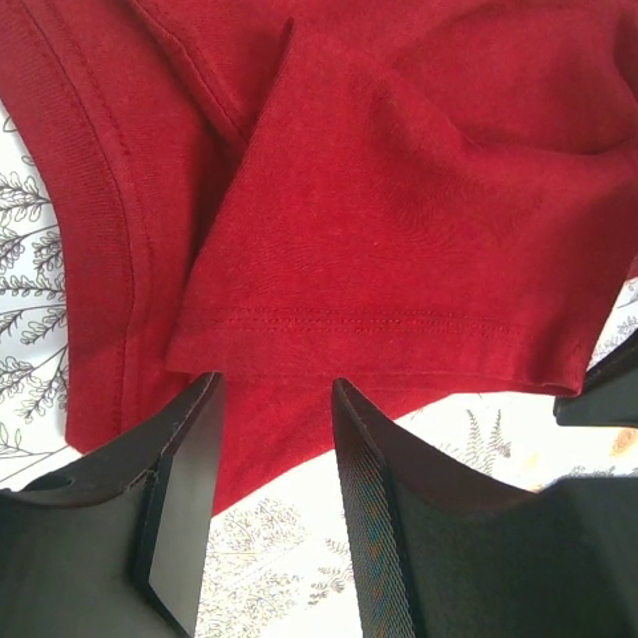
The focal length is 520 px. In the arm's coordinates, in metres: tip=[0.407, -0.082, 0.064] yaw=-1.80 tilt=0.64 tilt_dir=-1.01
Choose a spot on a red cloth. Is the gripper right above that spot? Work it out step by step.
Red cloth: at (404, 198)
Going straight down, the gripper lands at: (229, 341)
Error right in the image ≈ 0.067 m
Error up in the image ≈ 0.041 m
Image right, in the arm's axes = (cos(yaw), sin(yaw)) = (cos(-1.80), sin(-1.80)) = (-0.227, -0.974)
Image up, in the arm's axes = (-sin(yaw), cos(yaw)) = (0.974, -0.227)
Move = error right · image right + error up · image up = 0.067 · (-0.227, -0.974) + 0.041 · (0.974, -0.227) = (0.025, -0.075) m
Goal = tip + move = (0.407, -0.082) + (0.025, -0.075) = (0.432, -0.157) m
Length of the move = √(0.025² + (-0.075)²) = 0.079 m
Lined up (within 0.02 m)? 0.079 ≥ 0.02, so no
